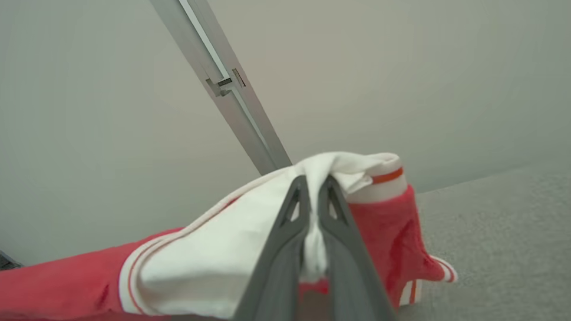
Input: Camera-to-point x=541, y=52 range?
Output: about 42.3 cm
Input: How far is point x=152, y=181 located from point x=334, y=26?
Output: about 51.0 cm
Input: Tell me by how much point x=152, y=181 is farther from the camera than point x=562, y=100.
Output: about 21.5 cm
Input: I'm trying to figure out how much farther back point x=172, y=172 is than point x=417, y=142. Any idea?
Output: about 11.7 cm
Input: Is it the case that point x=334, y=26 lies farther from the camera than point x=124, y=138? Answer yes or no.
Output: no
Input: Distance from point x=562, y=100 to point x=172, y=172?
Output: about 76.1 cm
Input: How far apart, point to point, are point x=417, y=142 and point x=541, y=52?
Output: about 23.5 cm
